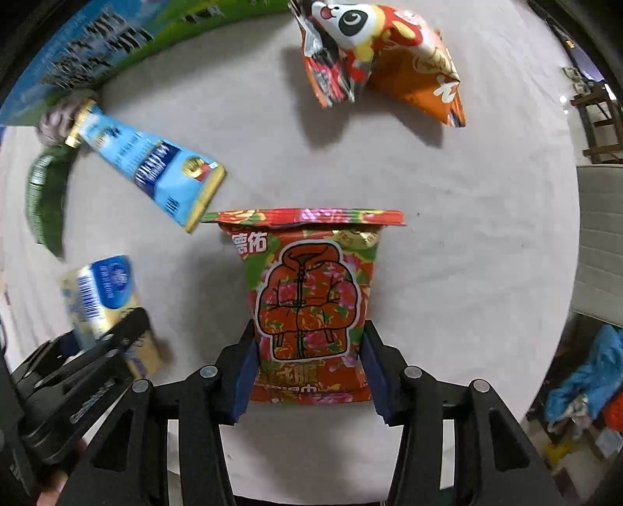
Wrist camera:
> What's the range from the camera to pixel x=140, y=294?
5.0 in
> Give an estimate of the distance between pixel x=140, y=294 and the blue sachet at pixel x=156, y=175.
3.0 in
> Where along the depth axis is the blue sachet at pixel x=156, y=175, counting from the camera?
4.3 in
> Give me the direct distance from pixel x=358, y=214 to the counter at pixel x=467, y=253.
2.8 in
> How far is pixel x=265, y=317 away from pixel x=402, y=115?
4.5 in
